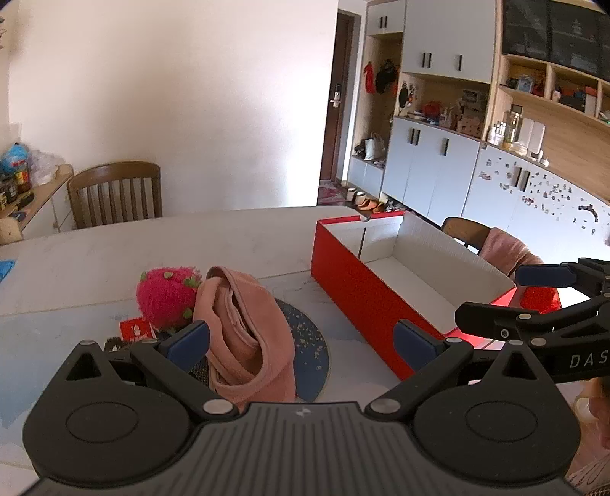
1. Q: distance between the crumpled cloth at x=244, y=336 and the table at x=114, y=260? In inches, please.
16.8 in
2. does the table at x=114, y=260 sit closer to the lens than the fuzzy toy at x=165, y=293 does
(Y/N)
N
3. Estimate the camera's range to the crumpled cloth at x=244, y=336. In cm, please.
32.7 cm
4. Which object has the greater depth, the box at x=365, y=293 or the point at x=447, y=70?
The point at x=447, y=70
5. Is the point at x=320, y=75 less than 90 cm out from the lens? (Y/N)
N
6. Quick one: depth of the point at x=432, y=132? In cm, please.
229.9 cm
